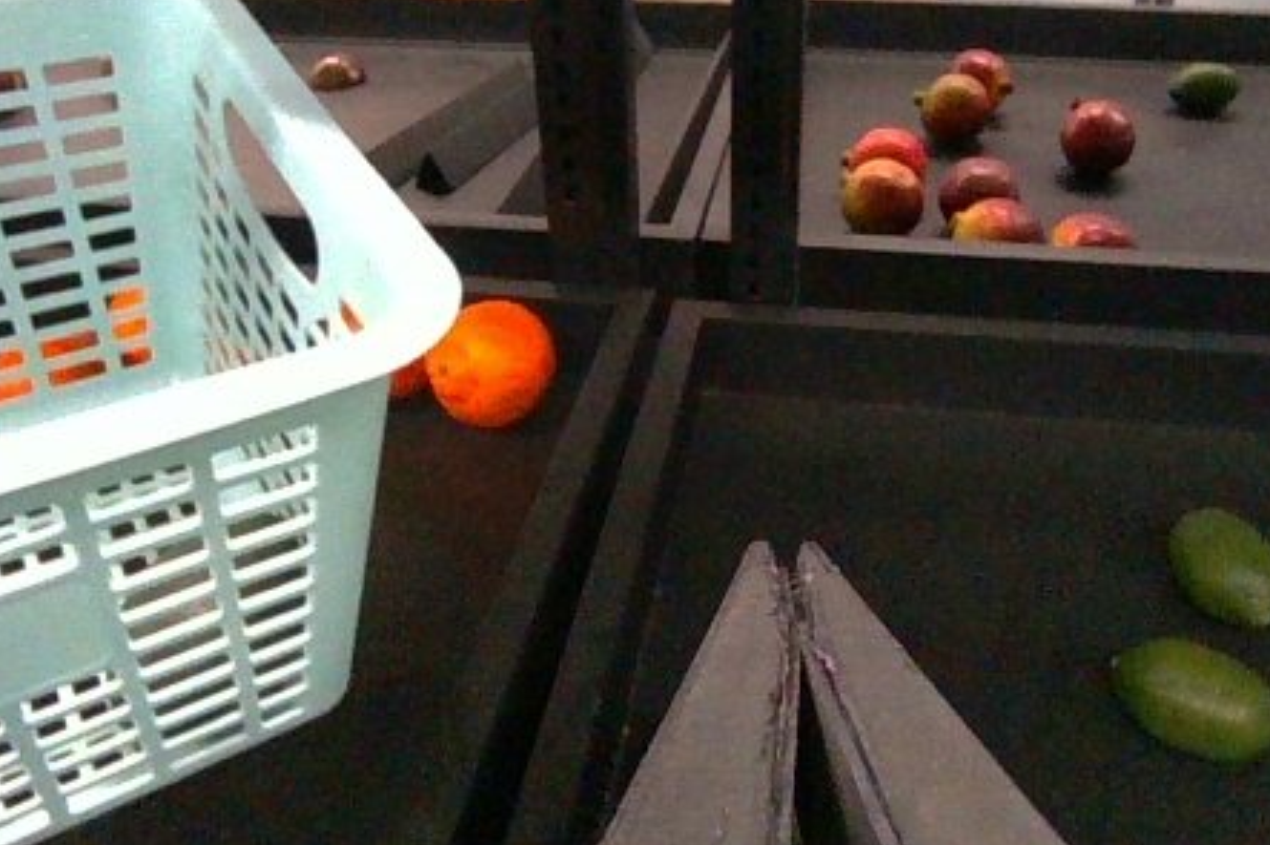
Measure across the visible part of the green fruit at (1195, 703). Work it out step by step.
Actual size ≈ 5.5 cm
Opposite edges: (1178, 746), (1217, 650)
Apparent size = √((1217 − 1178)² + (746 − 650)²) = 104 px
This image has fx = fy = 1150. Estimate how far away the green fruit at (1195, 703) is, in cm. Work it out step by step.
Distance from the camera = focal length × actual size ÷ apparent size = 1150 × 5.5 ÷ 104 = 60.8 cm
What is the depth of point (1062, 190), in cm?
116.9
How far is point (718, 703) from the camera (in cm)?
7.7
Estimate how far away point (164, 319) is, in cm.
48.9
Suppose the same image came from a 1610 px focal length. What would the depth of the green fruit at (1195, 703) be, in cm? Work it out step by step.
Distance from the camera = focal length × actual size ÷ apparent size = 1610 × 5.5 ÷ 104 = 85.1 cm
